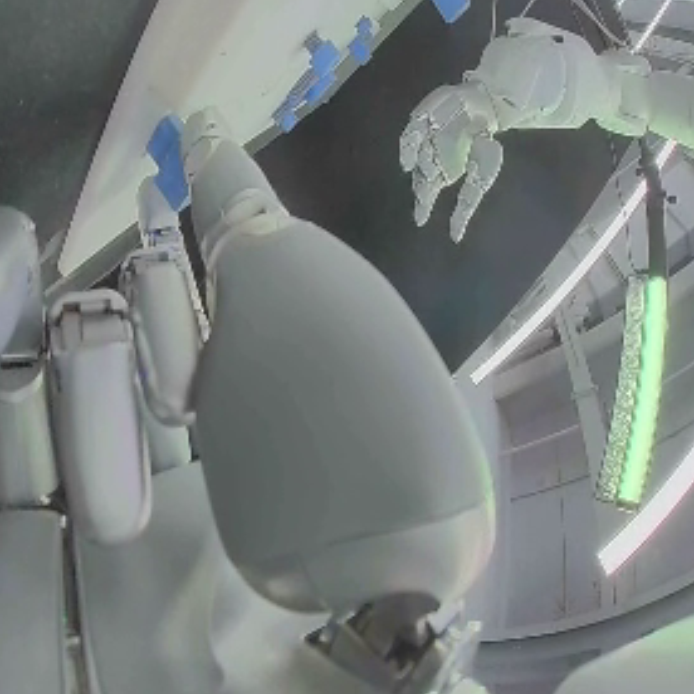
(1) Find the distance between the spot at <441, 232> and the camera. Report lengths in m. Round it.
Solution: 1.29 metres
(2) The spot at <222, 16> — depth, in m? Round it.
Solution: 0.06 metres
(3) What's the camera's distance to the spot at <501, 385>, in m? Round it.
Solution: 3.31 metres
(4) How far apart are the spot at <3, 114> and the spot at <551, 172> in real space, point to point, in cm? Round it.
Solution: 161 centimetres
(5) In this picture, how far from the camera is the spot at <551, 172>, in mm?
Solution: 1244 millimetres
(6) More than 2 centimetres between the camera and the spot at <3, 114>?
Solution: Yes
